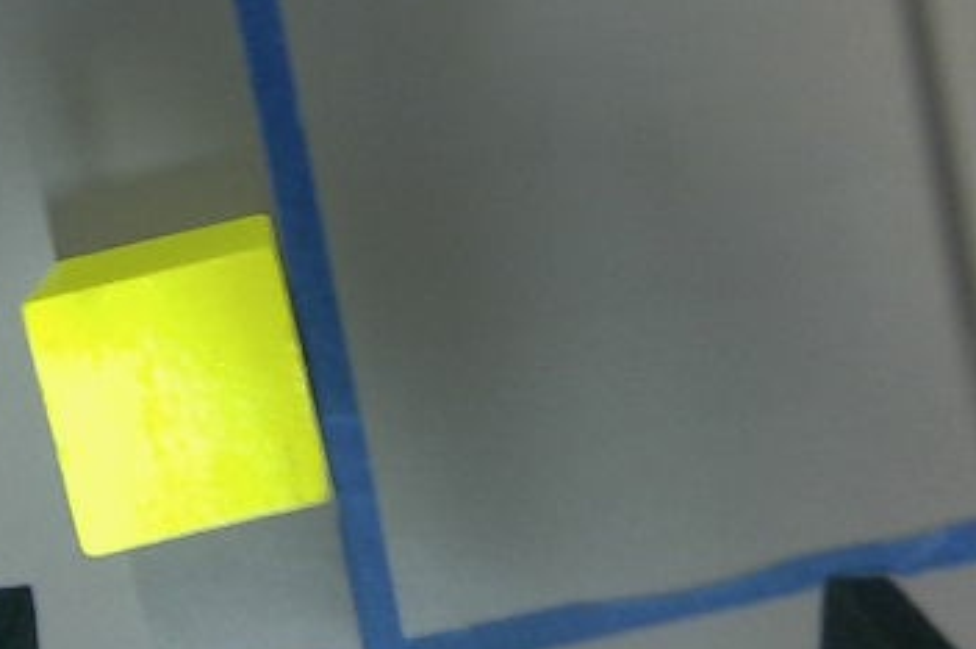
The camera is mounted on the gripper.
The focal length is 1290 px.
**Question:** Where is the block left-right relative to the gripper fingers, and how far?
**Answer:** left: 4.1 cm

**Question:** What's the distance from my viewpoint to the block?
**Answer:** 24.6 cm

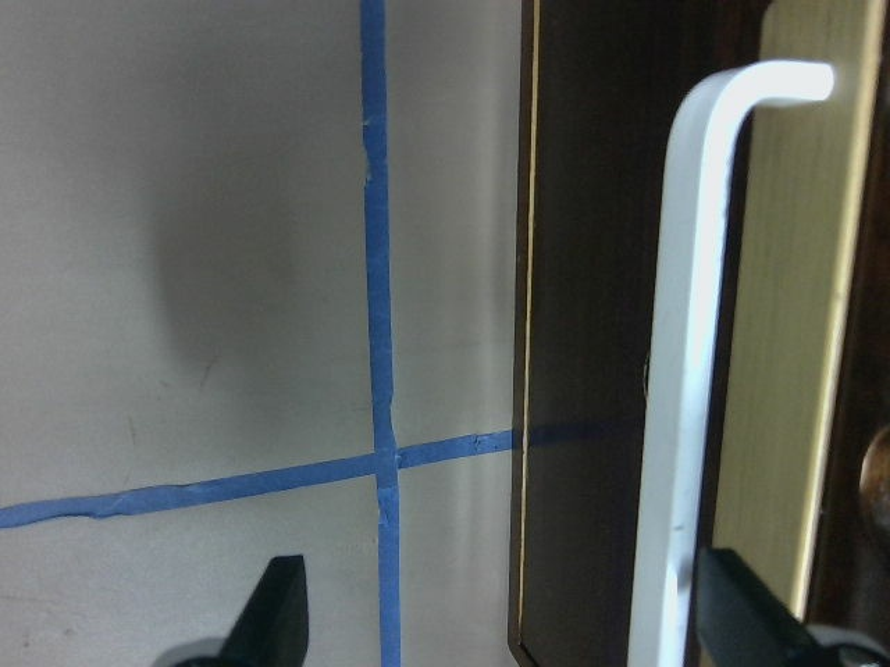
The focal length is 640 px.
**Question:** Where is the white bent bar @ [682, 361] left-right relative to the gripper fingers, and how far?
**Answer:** right: 3.9 cm

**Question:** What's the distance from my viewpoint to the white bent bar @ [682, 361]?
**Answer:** 14.1 cm

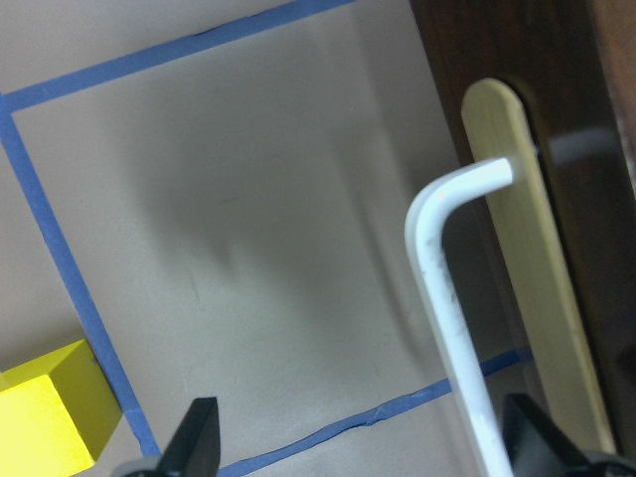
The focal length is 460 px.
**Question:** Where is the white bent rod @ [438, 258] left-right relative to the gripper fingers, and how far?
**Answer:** right: 2.5 cm

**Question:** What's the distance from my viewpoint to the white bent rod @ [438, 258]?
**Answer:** 14.5 cm

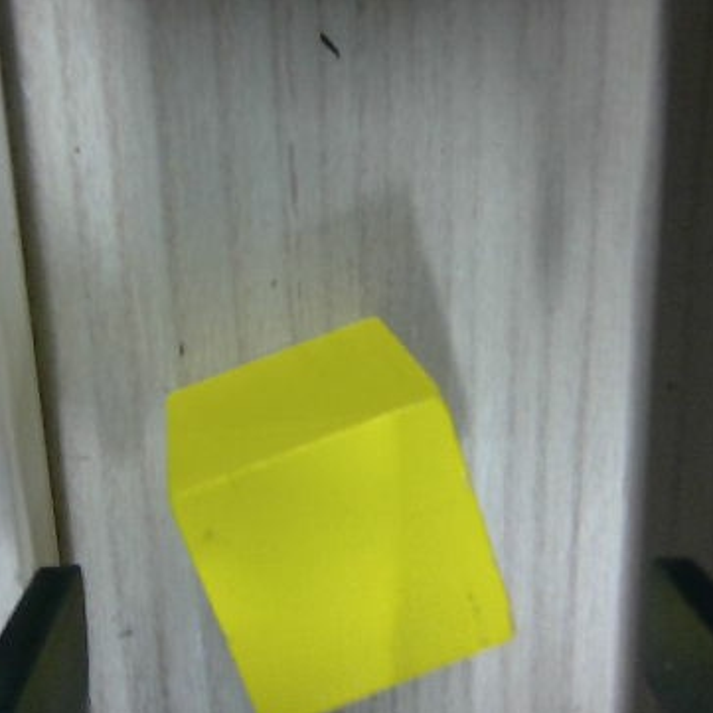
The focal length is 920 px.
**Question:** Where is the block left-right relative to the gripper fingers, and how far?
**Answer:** left: 0.5 cm

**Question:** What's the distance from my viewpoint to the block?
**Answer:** 15.5 cm

